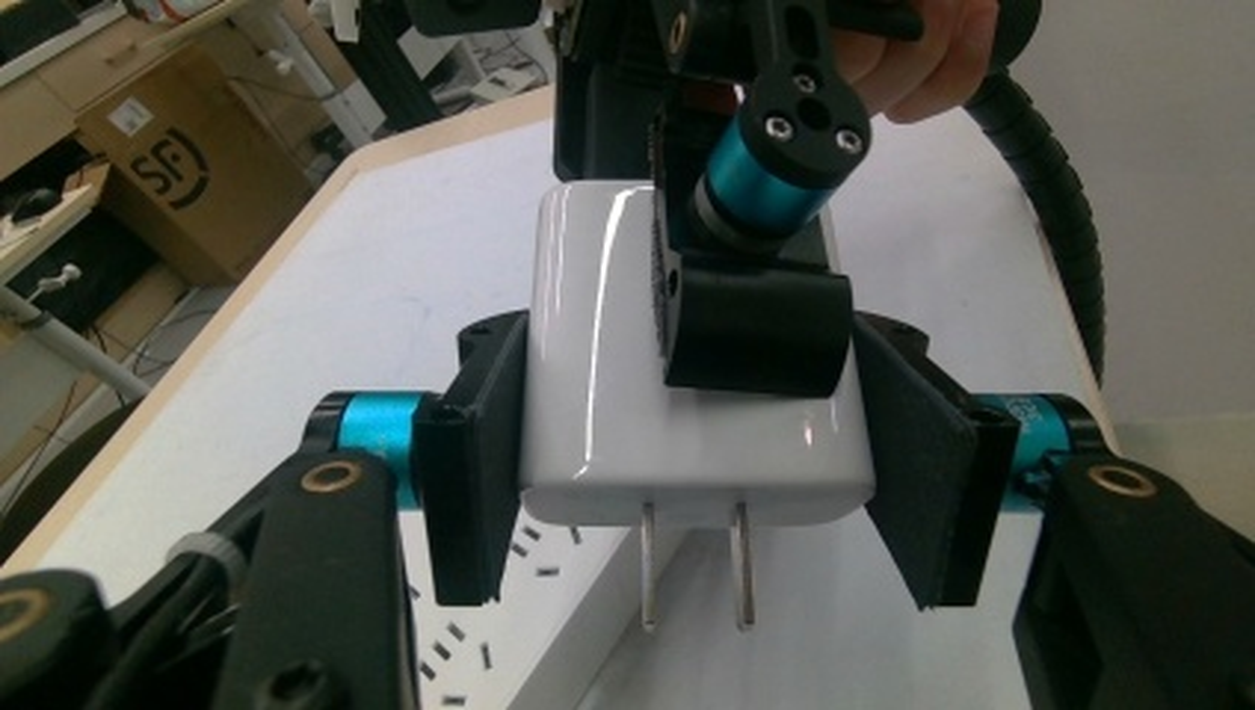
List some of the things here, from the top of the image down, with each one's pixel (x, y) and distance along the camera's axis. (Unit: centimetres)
- brown cardboard box: [199, 178], 215.1 cm
- white power strip: [569, 593], 18.6 cm

